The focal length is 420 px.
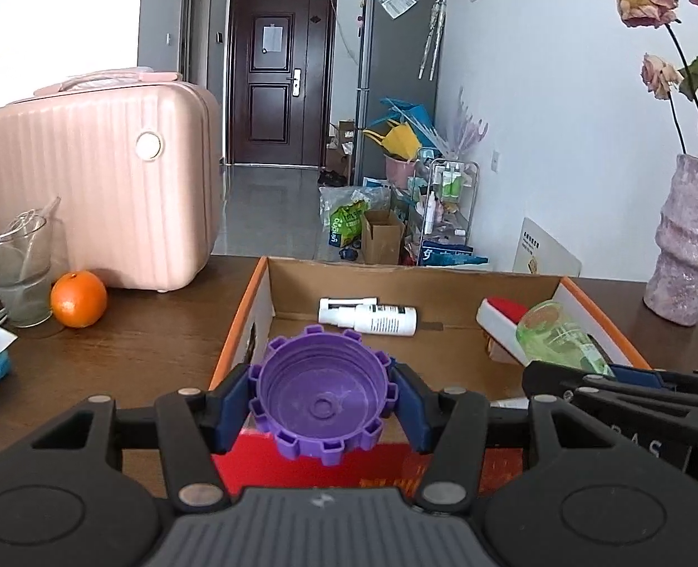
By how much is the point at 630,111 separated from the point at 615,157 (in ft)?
0.469

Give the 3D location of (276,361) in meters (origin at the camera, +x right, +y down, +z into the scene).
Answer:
(-0.026, 0.029, 0.150)

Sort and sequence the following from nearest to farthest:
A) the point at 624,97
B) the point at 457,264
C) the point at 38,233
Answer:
the point at 38,233, the point at 624,97, the point at 457,264

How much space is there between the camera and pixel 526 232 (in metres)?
1.457

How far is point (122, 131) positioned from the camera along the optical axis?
0.349 m

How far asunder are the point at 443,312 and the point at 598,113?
3.247 ft

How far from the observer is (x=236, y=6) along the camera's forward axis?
3.717 meters

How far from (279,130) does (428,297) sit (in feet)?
14.543

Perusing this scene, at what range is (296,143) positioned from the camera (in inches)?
177.32

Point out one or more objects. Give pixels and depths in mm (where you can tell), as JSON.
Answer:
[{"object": "open cardboard box", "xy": [237, 340], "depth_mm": 280}, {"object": "glass cup", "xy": [20, 274]}, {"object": "purple toothed lid", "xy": [324, 393], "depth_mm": 148}, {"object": "pink case", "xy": [104, 179], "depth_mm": 370}, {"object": "white bottle", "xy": [371, 315], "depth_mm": 411}]

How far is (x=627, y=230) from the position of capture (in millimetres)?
901

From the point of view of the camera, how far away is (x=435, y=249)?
1999mm

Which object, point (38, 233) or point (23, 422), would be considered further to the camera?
point (38, 233)

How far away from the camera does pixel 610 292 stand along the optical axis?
567 millimetres

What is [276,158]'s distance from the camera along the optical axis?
15.002ft

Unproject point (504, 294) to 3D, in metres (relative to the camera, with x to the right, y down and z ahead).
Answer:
(0.168, 0.013, 0.431)

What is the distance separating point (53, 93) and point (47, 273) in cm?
23.3

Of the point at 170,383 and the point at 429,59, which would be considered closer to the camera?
the point at 170,383
